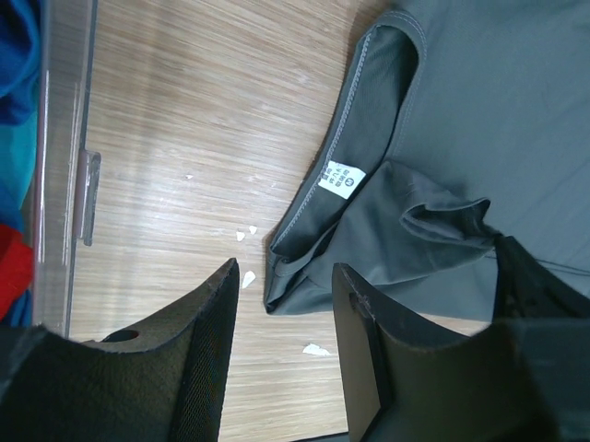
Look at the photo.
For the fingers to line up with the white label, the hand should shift 39 mm right.
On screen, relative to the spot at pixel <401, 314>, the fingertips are higher.
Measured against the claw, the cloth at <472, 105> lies right.
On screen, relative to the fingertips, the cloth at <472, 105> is higher.
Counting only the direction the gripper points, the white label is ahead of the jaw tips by 119 mm.
